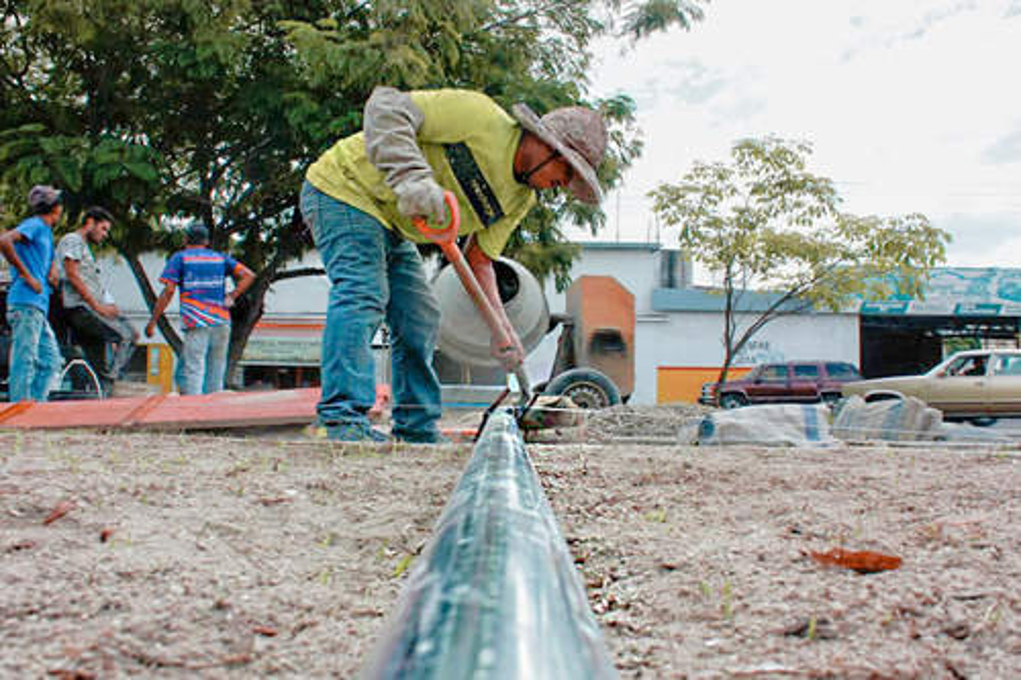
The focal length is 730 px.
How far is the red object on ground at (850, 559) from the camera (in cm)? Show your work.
Edge pixels: (809, 555), (902, 563)
Actual span: about 16.4 cm
Span in pixels = sqrt((902 - 809)^2 + (563 - 555)^2) = 93 px
Distance from the camera = focal length * actual span / span in pixels = 730 * 16.4 / 93 = 128.7 cm
